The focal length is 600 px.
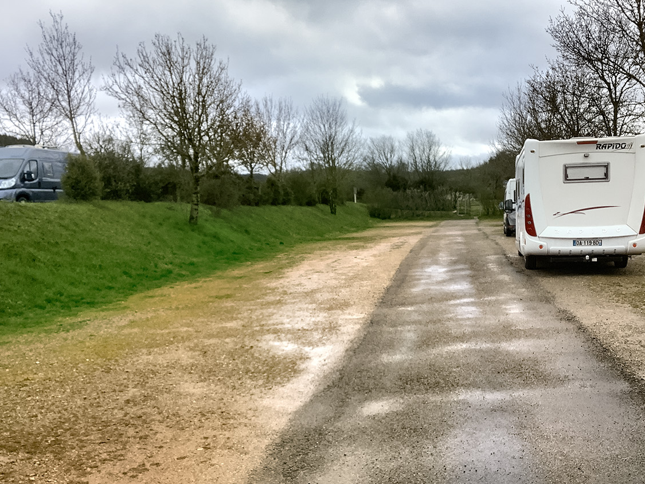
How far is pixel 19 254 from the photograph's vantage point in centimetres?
1273

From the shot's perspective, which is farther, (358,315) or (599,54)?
(599,54)

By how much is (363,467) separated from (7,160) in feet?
67.4

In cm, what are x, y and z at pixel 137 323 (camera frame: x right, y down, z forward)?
(-283, 125, 922)

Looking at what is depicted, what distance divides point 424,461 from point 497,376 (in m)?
2.07

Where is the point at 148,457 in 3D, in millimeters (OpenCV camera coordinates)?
(-1221, 1512, 4212)

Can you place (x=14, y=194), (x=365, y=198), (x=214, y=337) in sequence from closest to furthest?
(x=214, y=337) → (x=14, y=194) → (x=365, y=198)

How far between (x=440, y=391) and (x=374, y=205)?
2170 inches

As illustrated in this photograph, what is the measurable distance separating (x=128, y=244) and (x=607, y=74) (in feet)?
59.5

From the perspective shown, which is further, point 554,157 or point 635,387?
point 554,157

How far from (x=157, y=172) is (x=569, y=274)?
19294 millimetres

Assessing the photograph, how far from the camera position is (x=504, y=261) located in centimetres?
1559

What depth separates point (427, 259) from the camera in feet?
56.0

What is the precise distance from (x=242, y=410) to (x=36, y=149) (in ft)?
65.2

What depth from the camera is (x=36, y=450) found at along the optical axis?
14.3 ft

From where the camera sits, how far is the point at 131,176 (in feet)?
81.3

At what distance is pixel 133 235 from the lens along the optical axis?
60.7 ft

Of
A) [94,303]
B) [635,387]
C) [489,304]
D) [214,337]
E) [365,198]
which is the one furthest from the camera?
[365,198]

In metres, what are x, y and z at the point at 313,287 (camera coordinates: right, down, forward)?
(-0.19, 0.94, 12.35)

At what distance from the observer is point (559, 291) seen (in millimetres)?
10528

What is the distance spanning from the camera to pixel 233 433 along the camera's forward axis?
15.2 ft

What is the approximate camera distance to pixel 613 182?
11825 mm

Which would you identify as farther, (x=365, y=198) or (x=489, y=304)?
(x=365, y=198)
